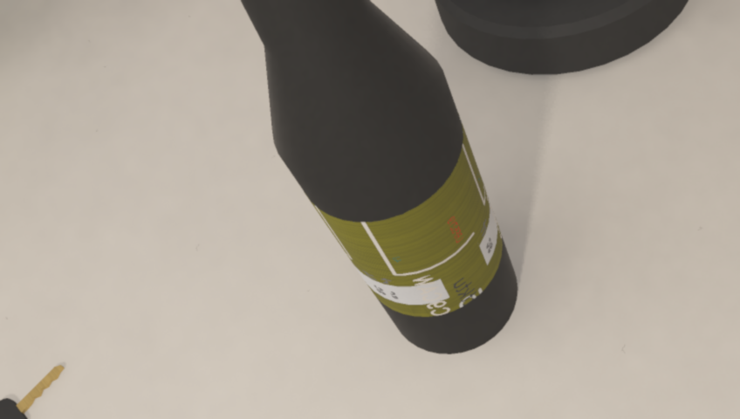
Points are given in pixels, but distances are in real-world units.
Measure the point at (278, 133) to the point at (379, 223), straight line.
Around 4.4 centimetres

Between the point at (399, 140) and the point at (476, 87), which is further from where the shot was taken?
The point at (476, 87)

distance from the point at (399, 140) to the point at (318, 182)?
Around 2.9 centimetres

how far away is the point at (379, 223) from the camera in this shot
Around 27.3 centimetres

Please give distance of the point at (428, 243) from the point at (476, 87).
Around 17.3 centimetres

Please tell me the depth of the point at (393, 264) as seen from the camera.
Around 29.7 centimetres

I'd like the distance from the camera to the point at (278, 133).
Around 25.9 centimetres

How far is the point at (318, 182) from me, looking through this camera?
Around 25.8 centimetres

